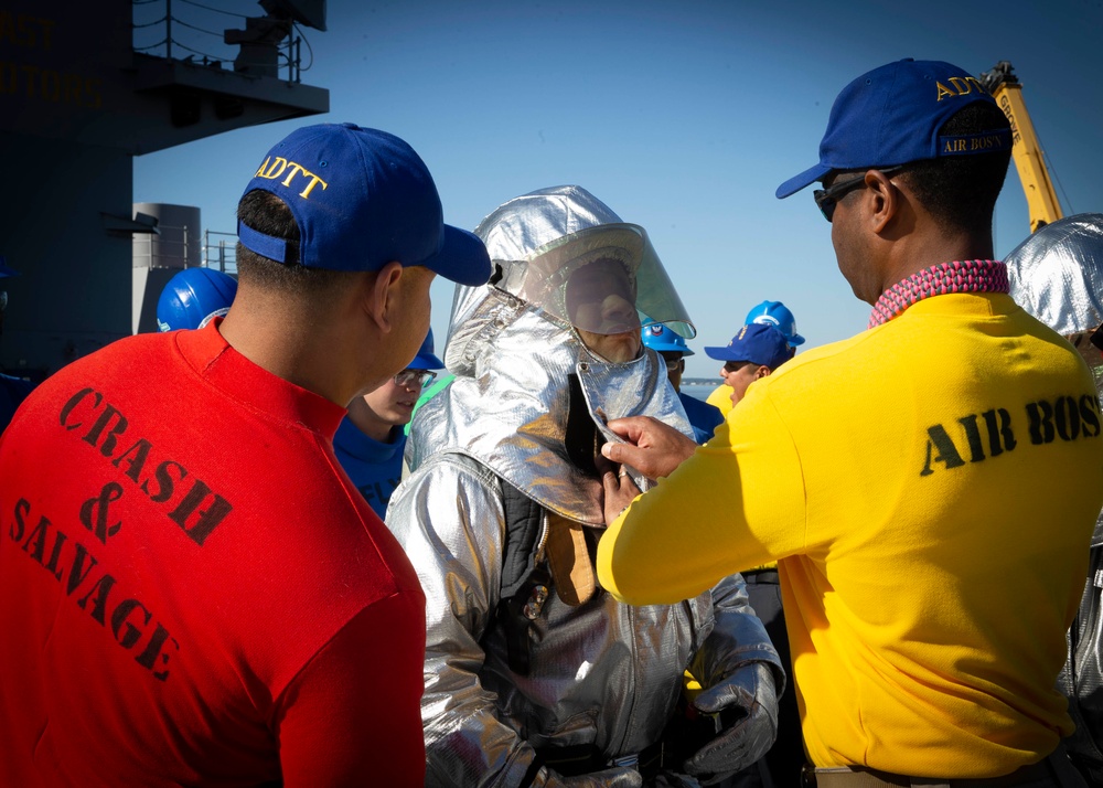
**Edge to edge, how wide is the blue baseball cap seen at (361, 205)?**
Measured across, the blue baseball cap seen at (361, 205) comes to 0.15 m.

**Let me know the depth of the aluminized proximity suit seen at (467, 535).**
The aluminized proximity suit seen at (467, 535) is at a depth of 1.48 m.

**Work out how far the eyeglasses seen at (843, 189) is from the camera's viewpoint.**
The depth of the eyeglasses seen at (843, 189) is 1.37 m.

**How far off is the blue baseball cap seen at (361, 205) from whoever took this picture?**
The depth of the blue baseball cap seen at (361, 205) is 1.19 m.

